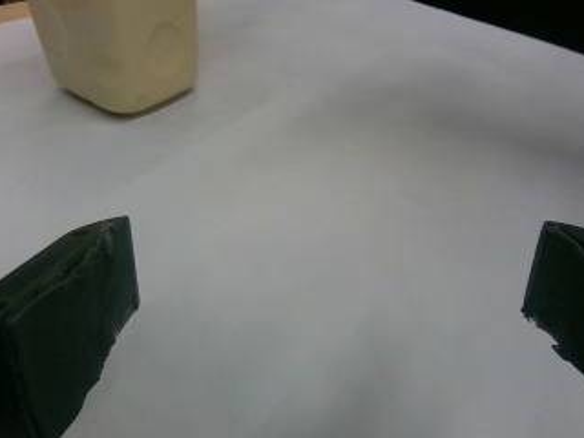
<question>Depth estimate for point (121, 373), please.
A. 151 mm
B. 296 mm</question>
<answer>A. 151 mm</answer>
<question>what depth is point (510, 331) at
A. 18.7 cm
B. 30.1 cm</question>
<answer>A. 18.7 cm</answer>
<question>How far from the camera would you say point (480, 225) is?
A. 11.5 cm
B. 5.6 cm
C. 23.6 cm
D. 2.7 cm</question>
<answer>C. 23.6 cm</answer>
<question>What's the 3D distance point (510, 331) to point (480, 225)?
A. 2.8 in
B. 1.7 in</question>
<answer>A. 2.8 in</answer>
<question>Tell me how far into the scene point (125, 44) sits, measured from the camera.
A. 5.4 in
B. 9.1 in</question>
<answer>B. 9.1 in</answer>
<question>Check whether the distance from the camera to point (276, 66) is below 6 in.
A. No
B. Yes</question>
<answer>A. No</answer>
